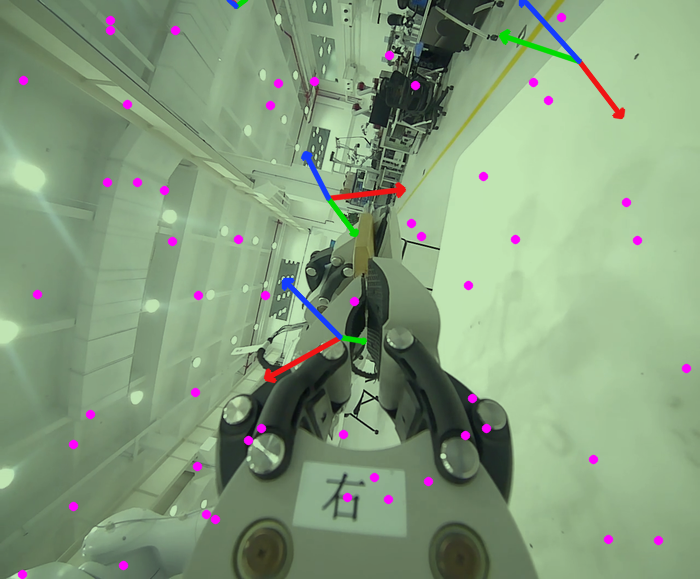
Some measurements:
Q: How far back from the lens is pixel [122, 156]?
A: roughly 3.44 meters
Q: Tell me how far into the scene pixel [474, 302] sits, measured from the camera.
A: roughly 0.43 meters
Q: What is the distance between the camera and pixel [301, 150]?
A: roughly 7.11 meters
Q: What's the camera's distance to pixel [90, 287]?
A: roughly 3.30 meters
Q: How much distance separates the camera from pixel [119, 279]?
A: roughly 3.72 meters
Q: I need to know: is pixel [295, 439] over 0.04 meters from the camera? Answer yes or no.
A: yes
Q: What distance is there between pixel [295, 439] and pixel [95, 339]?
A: roughly 5.24 meters
